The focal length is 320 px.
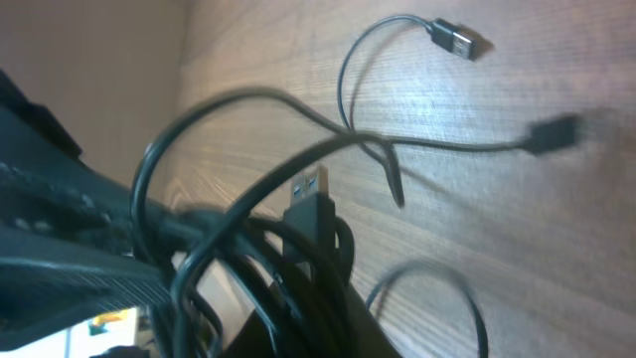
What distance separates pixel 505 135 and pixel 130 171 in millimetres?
860

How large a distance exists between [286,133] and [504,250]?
9.54 inches

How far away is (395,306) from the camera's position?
214mm

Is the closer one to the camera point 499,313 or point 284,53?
point 499,313

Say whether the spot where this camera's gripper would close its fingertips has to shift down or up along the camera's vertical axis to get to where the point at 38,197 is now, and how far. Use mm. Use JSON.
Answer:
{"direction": "up", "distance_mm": 30}

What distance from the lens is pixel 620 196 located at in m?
0.127

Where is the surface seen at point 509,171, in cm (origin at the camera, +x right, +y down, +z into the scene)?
(9.8, -0.3, 16.2)

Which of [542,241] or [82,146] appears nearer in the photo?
[542,241]

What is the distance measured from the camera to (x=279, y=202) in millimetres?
353

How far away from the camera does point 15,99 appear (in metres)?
0.117

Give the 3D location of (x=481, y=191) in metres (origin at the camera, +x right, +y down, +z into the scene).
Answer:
(0.090, 0.007, 0.172)

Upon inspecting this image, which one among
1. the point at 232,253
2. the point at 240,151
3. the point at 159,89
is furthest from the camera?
the point at 159,89

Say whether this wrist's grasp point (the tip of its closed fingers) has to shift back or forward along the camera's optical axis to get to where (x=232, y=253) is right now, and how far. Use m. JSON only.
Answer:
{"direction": "back", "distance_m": 0.017}

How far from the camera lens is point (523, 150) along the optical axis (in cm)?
15.7

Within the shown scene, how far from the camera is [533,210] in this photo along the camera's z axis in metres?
0.152

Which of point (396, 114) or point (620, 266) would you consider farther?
point (396, 114)

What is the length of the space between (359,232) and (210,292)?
366mm

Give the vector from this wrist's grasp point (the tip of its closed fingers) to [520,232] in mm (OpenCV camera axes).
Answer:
(100, -9, 61)

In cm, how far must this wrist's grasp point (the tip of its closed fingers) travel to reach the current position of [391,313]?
14.3

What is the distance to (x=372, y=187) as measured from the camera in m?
0.239

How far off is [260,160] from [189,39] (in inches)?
21.35

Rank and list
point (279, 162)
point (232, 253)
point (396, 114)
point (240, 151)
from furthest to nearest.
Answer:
point (240, 151) > point (279, 162) > point (396, 114) > point (232, 253)

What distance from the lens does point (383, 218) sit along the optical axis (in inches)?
8.97

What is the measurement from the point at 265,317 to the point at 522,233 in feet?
0.464

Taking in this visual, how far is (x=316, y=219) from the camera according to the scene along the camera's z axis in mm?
93

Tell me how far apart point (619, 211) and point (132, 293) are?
17.6 cm

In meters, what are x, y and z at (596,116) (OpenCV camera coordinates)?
(0.119, -0.026, 0.135)
